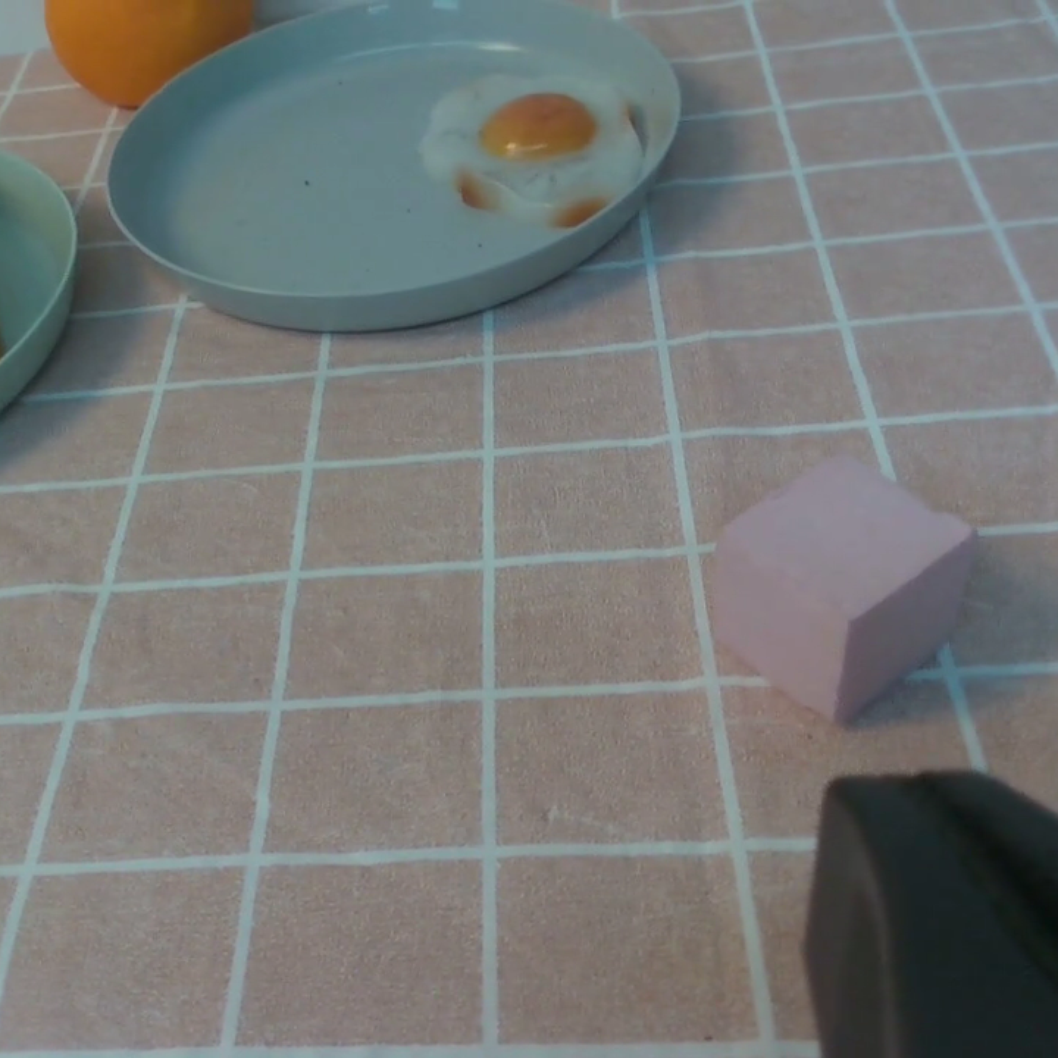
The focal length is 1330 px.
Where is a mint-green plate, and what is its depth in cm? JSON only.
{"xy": [21, 215], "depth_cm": 44.8}
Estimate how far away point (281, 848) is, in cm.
27.2
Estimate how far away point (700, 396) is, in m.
0.35
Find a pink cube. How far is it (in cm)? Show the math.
Pixel: (844, 560)
Edge pixels: (730, 524), (940, 646)
Apparent size = sqrt((940 - 730)**2 + (646 - 524)**2) = 243 px
Real size ~ 5.0 cm
Distance = focal length * real size / apparent size = 1330 * 5.0 / 243 = 27.4 cm
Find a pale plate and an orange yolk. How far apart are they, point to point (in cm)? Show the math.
Pale plate: pixel (275, 196), depth ~ 44.6 cm
Orange yolk: pixel (544, 127), depth ~ 43.9 cm
Offset across the image ~ 9.1 cm
Depth offset = 44.6 - 43.9 = 0.7 cm
Total distance = sqrt(offset across the image**2 + depth offset**2) = sqrt(9.1**2 + 0.7**2) = 9.1 cm
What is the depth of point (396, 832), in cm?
27.0
